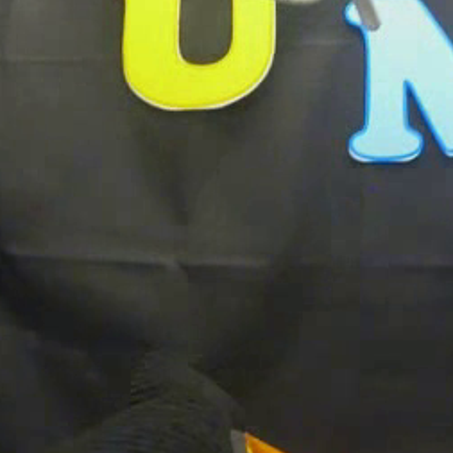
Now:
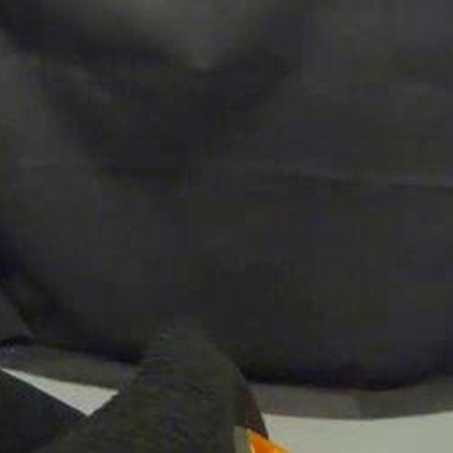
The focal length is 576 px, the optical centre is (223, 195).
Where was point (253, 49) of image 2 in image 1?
[237, 345]
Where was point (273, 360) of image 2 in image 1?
out of view
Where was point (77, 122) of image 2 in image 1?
[69, 396]
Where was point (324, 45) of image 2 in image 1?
[305, 343]
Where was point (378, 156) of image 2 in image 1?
[354, 440]
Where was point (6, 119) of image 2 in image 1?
[1, 383]
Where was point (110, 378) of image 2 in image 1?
out of view
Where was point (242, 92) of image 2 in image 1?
[226, 383]
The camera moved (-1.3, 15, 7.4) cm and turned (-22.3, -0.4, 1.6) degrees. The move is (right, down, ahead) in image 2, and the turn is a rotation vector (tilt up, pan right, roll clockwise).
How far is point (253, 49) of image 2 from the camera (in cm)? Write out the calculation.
In image 1: (237, 345)
Lens distortion: too large to triangulate
Depth by eye ≈ 78.1 cm
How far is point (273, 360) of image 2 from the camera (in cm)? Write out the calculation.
In image 1: out of view, so can't triangulate
Depth by eye ≈ 103.1 cm
